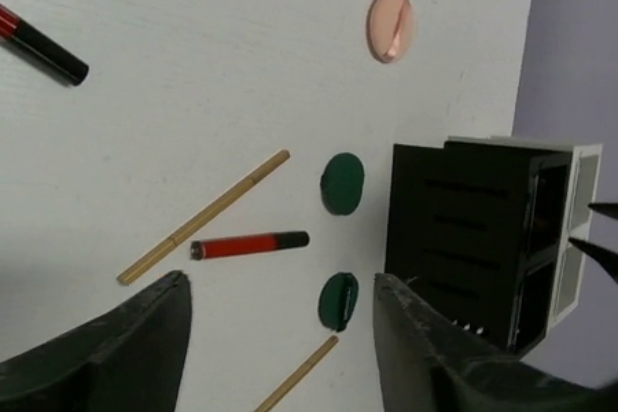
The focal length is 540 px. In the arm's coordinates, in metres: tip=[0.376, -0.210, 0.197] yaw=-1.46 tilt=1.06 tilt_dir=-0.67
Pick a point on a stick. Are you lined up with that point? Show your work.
Stick: pixel (278, 159)
Going straight down, the gripper lands at: (3, 207)
Offset right in the image ≈ 0.188 m
Offset up in the image ≈ 0.008 m
Image right, in the arm's axes = (cos(yaw), sin(yaw)) = (cos(-1.46), sin(-1.46)) = (0.111, -0.994)
Image up, in the arm's axes = (-sin(yaw), cos(yaw)) = (0.994, 0.111)
Move = offset right × image right + offset up × image up = 0.188 × (0.111, -0.994) + 0.008 × (0.994, 0.111) = (0.029, -0.186) m
Goal = tip + move = (0.376, -0.210) + (0.029, -0.186) = (0.405, -0.396) m
Distance to move = √(0.029² + (-0.186)²) = 0.188 m
Lined up (within 0.02 m)? 0.188 ≥ 0.02, so no
